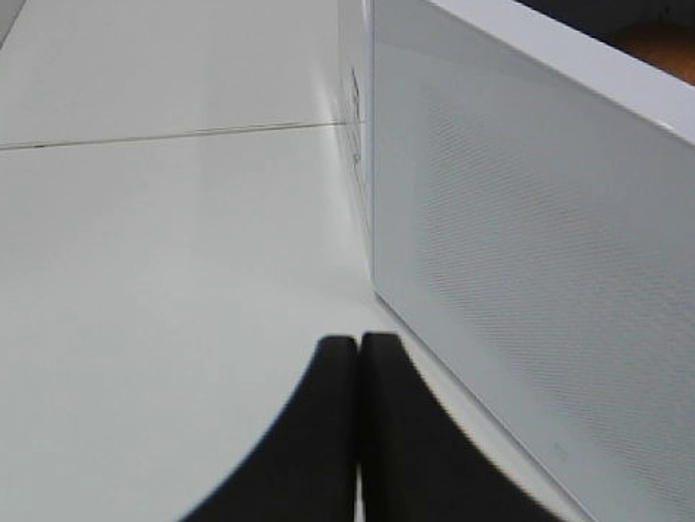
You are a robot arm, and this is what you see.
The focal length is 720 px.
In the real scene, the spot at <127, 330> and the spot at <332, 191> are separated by twenty-one centimetres, point to point.
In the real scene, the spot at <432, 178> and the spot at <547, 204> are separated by nine centimetres, point to point.
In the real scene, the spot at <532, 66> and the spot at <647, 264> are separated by nine centimetres, point to point.
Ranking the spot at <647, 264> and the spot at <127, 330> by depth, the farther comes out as the spot at <127, 330>.
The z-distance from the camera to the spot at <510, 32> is thirty-one centimetres.
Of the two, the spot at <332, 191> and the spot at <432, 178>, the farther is the spot at <332, 191>.
